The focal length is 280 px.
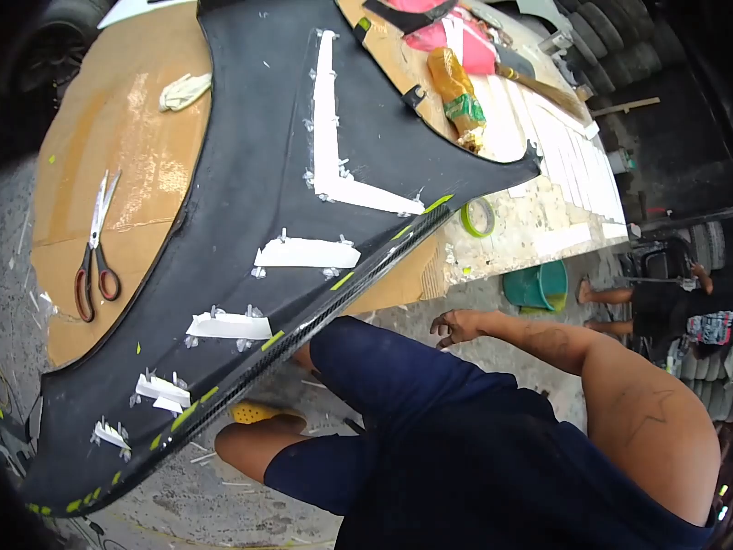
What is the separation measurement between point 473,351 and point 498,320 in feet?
2.76

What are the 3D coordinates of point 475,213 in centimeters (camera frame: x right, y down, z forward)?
(23.4, -13.4, 56.8)

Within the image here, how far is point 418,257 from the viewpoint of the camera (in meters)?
0.49

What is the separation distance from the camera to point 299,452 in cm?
42.1

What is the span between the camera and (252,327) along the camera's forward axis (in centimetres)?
30.5

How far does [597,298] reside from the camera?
155.6 cm

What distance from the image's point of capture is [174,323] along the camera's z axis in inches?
12.77

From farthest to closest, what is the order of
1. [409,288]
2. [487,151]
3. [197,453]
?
[197,453], [487,151], [409,288]

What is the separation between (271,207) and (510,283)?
124.1 cm

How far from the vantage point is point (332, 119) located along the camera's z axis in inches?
17.28

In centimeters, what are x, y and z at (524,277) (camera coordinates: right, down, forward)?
(74.6, 1.4, 118.1)

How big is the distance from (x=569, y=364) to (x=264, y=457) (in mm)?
524

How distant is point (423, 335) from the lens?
1.11 m

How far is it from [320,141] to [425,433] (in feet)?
1.67

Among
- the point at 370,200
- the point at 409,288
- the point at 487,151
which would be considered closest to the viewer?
the point at 370,200

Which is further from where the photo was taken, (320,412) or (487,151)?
(320,412)

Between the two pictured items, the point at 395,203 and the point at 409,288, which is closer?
the point at 395,203

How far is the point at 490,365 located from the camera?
123.6 cm

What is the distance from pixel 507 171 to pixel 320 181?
1.135ft

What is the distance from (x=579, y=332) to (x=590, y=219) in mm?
747

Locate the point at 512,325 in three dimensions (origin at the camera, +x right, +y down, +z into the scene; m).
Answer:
(0.248, 0.087, 0.429)

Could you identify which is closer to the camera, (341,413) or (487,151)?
(487,151)

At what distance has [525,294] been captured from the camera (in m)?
1.19
